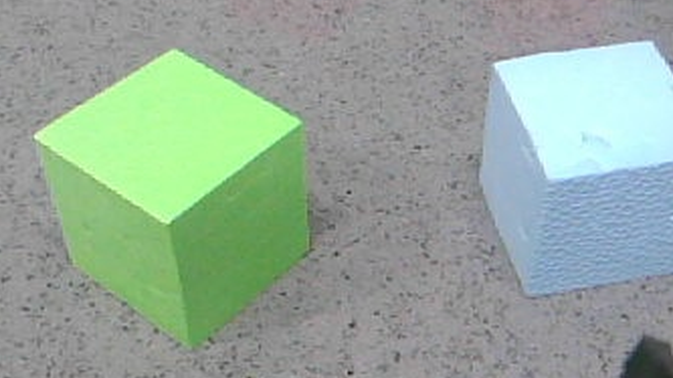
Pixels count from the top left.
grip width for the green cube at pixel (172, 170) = 4 inches
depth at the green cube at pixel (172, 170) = 12 inches
